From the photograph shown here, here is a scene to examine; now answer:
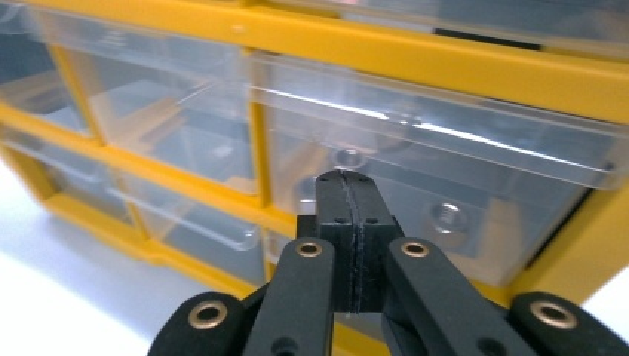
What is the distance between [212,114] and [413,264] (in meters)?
0.117

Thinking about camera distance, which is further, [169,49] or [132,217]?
[132,217]

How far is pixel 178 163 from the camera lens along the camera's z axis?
185mm

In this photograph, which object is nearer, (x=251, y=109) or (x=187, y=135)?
(x=251, y=109)

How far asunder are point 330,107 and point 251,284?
0.169m

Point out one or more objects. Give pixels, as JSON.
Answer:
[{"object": "drawer", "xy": [445, 171]}]

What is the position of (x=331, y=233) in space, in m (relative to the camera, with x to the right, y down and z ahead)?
(0.005, 0.014, 0.083)

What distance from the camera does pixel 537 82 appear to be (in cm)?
8.1

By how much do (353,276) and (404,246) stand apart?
1.7 cm

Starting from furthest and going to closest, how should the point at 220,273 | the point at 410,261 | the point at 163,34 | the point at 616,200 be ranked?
the point at 220,273
the point at 163,34
the point at 616,200
the point at 410,261

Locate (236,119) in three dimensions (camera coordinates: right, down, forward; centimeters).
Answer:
(-3.5, -2.6, 14.4)

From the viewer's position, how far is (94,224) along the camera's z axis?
11.03 inches

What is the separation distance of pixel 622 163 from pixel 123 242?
1.005ft

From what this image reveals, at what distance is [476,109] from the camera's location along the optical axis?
0.093 metres

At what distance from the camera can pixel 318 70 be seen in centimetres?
10.8

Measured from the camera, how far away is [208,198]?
0.178 metres

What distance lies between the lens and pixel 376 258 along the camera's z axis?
0.271 ft

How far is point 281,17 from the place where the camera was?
0.102m
